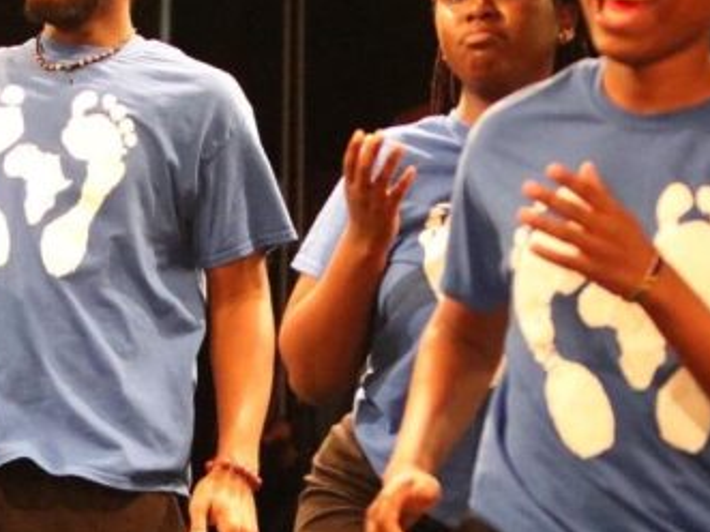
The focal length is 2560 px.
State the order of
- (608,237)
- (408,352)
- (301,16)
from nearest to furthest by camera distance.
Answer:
(608,237) < (408,352) < (301,16)

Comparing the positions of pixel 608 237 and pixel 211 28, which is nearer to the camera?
pixel 608 237

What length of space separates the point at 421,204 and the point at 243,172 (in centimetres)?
40

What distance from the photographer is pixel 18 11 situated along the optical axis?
21.8 ft

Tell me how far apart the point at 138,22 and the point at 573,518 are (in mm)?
3729

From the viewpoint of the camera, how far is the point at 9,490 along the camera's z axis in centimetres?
416

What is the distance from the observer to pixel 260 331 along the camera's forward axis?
14.4 feet

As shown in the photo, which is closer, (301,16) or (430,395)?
(430,395)

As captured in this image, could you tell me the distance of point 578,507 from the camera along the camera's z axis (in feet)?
10.2

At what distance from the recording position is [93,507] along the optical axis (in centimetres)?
418

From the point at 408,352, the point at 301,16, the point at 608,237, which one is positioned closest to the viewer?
the point at 608,237

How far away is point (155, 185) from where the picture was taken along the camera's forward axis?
14.0 ft

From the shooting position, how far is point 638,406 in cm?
311

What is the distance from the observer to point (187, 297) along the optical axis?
4.36 m

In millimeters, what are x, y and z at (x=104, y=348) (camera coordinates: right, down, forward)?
(-410, 135, 4174)

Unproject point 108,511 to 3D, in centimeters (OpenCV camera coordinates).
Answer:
(-40, 40, 420)

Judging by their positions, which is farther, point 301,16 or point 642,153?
point 301,16

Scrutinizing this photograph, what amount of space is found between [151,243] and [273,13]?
2.35 metres

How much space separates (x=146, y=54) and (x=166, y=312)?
462mm

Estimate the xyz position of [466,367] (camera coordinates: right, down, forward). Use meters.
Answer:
(0.15, 0.13, 3.40)

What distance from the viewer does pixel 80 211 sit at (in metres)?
4.22

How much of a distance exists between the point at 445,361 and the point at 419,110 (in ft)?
10.6

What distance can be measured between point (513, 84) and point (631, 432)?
3.81ft
